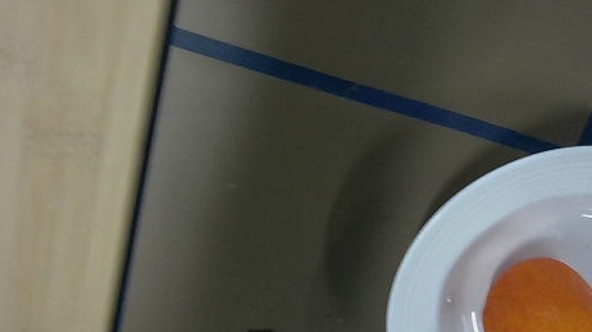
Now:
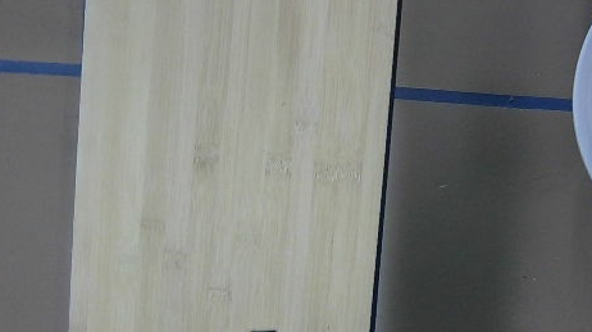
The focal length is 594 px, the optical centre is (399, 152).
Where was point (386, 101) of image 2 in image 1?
[149, 54]
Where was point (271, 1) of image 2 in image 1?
out of view
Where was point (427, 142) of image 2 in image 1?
[215, 124]
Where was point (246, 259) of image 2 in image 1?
out of view
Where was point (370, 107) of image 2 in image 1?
[124, 57]
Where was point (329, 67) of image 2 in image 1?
out of view
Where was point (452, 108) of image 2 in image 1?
[262, 82]
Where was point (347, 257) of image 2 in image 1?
[74, 259]
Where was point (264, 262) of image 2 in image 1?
out of view
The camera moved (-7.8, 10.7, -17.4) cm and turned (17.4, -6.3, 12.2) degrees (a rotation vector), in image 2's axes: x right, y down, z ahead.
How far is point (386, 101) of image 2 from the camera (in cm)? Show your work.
Match in image 1: (149, 54)
Lens distortion: small
Corrected for the turn = (149, 54) rotated by (-17.4, 6.3, -12.2) degrees = (225, 282)
Shift in y = 282 − 101 = 181 px
Pixels from centre = 282 − 152 = 130 px
Depth = (focal length × move down − pixels from centre × move ahead) / shift = (594 × 10.7 − 130 × (-17.4)) / 181 = (6355.8 − (-2262)) / 181 = 8617.8 / 181 = 47.6 cm
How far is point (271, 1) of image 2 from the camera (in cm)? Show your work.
Match in image 1: out of view, so can't triangulate
Depth ≈ 47.0 cm
